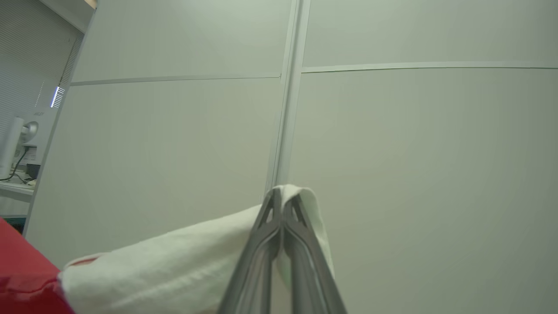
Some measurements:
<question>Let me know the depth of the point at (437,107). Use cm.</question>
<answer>53.2 centimetres</answer>
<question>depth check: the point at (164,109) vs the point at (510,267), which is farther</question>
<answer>the point at (164,109)</answer>
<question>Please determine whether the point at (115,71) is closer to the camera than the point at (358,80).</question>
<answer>no</answer>
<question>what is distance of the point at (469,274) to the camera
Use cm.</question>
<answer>43.9 centimetres</answer>
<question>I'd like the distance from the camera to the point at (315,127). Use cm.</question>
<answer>61.3 centimetres</answer>
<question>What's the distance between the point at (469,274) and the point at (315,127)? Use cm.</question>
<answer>49.0 centimetres</answer>
